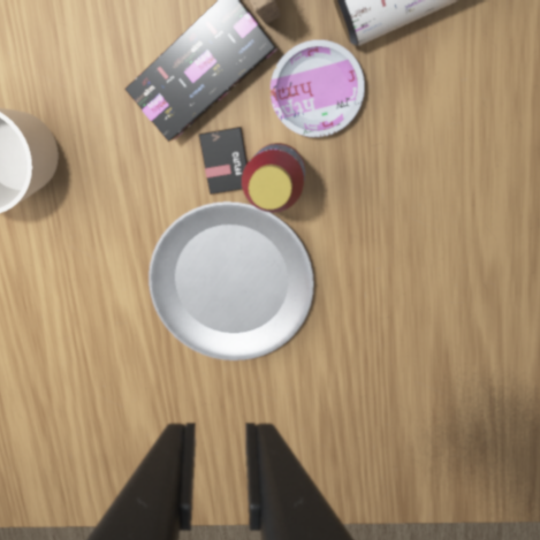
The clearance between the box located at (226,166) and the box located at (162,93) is 10 mm.
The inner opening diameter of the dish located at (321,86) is 65 mm.
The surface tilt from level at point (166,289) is 22°.
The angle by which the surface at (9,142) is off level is 0°.
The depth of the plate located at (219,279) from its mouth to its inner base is 10 mm.
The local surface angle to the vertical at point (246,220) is 69°.
